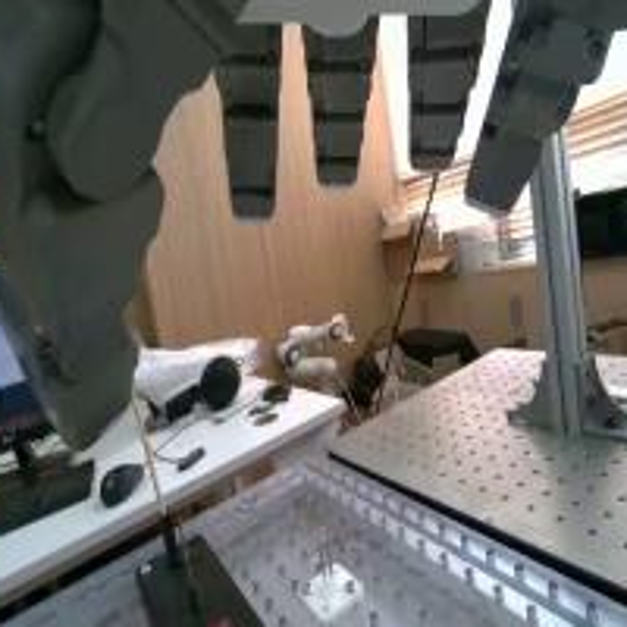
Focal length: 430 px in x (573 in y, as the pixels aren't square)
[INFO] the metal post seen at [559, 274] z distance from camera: 454 mm
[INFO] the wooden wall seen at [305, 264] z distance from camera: 3133 mm
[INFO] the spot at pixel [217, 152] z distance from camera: 2806 mm
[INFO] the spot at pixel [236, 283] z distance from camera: 2824 mm
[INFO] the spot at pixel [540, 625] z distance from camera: 265 mm
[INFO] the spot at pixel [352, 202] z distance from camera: 3407 mm
